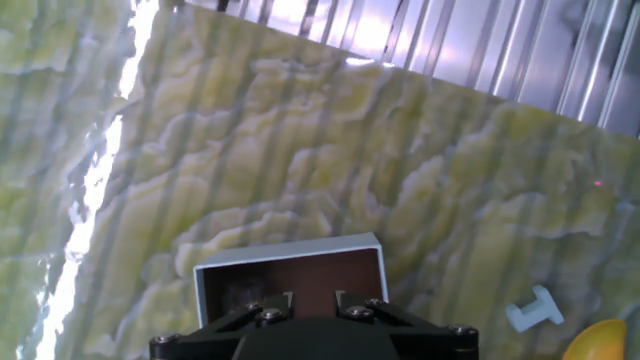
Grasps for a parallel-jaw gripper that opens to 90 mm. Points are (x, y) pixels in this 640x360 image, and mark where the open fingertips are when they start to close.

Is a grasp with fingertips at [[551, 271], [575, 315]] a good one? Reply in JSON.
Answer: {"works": false, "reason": "misses"}

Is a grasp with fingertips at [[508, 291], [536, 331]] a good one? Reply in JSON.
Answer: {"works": true}

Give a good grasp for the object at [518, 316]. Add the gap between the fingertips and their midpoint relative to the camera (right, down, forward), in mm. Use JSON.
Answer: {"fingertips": [[517, 289], [541, 333]], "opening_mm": 44, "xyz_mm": [184, 120, 405]}

